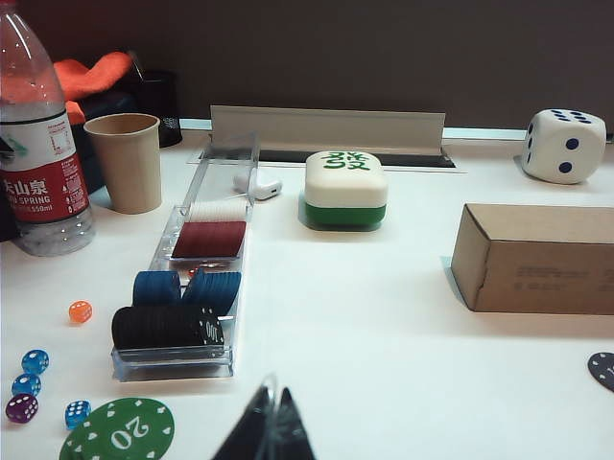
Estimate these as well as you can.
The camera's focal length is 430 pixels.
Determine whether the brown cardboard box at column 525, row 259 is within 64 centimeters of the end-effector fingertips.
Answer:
yes
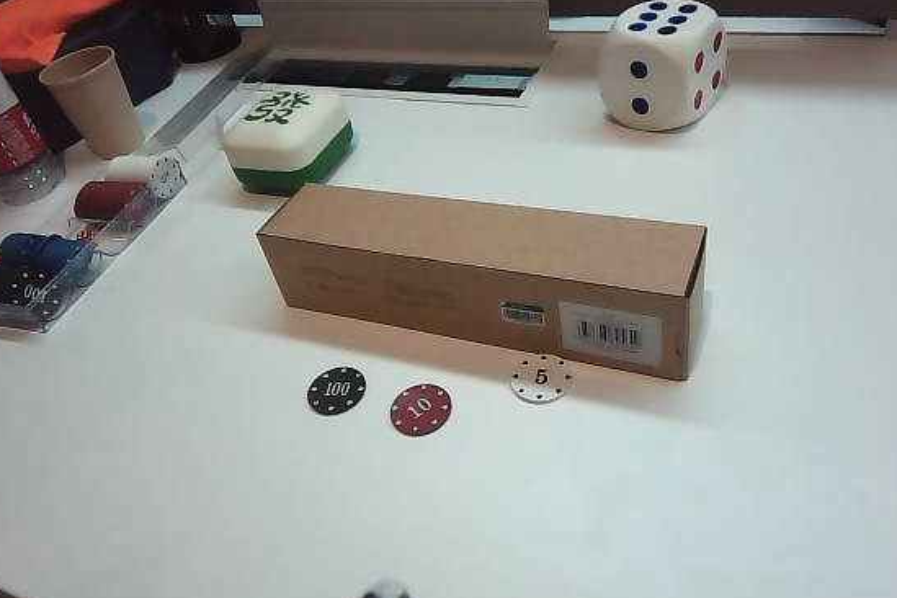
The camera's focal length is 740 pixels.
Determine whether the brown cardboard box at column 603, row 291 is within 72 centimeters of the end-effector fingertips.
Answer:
yes
